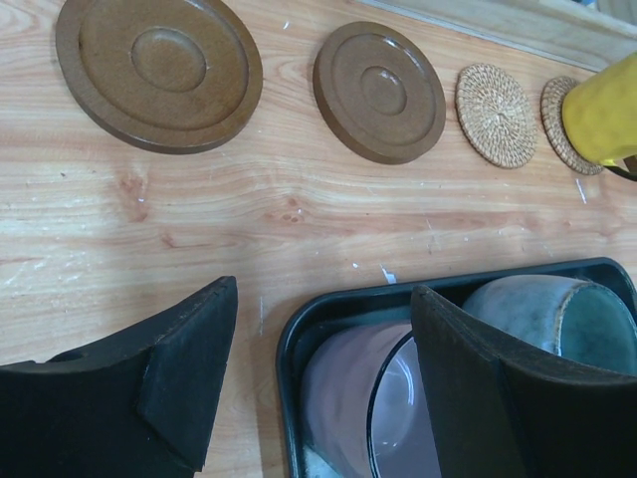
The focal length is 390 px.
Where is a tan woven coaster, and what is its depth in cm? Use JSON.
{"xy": [496, 119], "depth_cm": 33.8}
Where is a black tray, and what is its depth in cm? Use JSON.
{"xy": [332, 313], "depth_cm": 23.6}
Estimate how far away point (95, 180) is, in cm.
20.1
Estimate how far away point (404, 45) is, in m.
0.299
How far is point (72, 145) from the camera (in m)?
0.199
